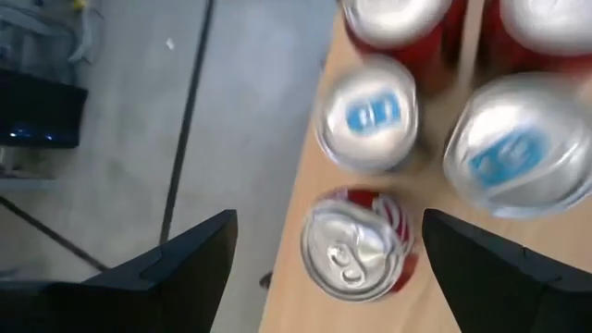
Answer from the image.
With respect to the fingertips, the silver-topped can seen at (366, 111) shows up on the right side of the frame.
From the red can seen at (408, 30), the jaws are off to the left as seen in the photo.
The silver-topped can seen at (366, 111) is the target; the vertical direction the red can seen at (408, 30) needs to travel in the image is down.
